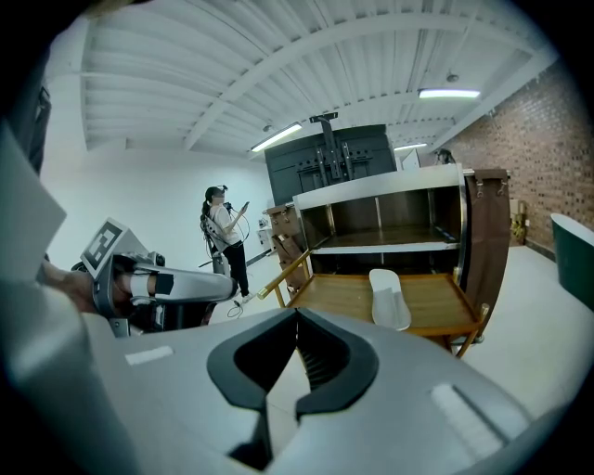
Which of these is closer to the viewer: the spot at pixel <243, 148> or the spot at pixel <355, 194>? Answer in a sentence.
Comparing the spot at pixel <243, 148> and the spot at pixel <355, 194>, the smaller distance from the camera belongs to the spot at pixel <355, 194>.

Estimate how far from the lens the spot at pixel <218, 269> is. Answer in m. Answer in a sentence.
In camera coordinates, the spot at pixel <218, 269> has a depth of 1.48 m.

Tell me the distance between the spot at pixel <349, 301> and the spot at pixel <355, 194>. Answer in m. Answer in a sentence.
Taking depth into account, the spot at pixel <349, 301> and the spot at pixel <355, 194> are 0.43 m apart.

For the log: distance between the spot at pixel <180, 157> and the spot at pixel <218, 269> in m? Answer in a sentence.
The vector from the spot at pixel <180, 157> to the spot at pixel <218, 269> has a length of 2.39 m.

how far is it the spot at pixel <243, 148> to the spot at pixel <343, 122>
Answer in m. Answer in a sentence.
The 3D distance between the spot at pixel <243, 148> and the spot at pixel <343, 122> comes to 2.71 m.

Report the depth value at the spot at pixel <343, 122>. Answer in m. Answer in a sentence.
In this image, the depth of the spot at pixel <343, 122> is roughly 2.96 m.

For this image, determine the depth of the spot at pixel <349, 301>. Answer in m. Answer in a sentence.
The estimated depth of the spot at pixel <349, 301> from the camera is 0.48 m.

